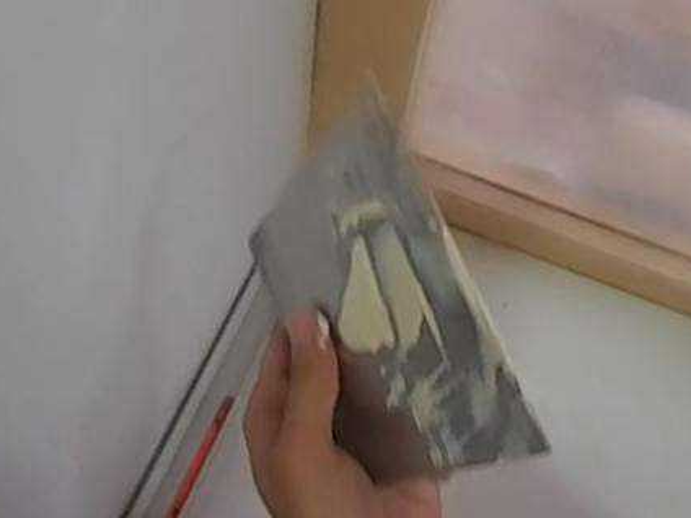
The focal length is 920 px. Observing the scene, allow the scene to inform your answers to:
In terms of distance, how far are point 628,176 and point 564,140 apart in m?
0.064

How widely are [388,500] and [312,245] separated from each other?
0.103 meters

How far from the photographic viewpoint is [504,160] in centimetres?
80.2

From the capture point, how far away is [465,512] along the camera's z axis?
717 mm

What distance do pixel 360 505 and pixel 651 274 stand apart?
0.544 meters

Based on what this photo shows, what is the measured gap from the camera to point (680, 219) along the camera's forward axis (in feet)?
2.608

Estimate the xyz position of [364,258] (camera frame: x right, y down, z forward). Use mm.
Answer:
(7, 0, 342)

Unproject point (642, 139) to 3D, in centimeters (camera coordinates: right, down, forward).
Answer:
(26.7, -10.8, 82.7)

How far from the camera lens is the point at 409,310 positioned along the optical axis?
1.084 ft

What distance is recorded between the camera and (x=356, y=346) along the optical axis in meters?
0.347

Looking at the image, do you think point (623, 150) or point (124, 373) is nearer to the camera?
point (124, 373)

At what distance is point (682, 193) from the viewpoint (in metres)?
0.808

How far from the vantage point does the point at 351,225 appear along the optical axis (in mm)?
345

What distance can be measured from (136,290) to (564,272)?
0.444 m

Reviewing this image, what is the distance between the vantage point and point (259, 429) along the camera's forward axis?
355 millimetres

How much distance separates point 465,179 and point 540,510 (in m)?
0.286

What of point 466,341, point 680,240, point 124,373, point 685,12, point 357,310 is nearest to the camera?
point 466,341

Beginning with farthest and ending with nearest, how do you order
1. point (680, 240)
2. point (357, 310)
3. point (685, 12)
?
point (685, 12)
point (680, 240)
point (357, 310)

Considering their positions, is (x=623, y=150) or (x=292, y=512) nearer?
(x=292, y=512)

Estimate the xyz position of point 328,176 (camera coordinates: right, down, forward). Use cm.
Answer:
(-0.6, -3.1, 35.2)

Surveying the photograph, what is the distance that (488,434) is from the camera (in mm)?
309

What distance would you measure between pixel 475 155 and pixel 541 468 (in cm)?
27.0

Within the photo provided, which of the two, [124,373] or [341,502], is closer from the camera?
[341,502]
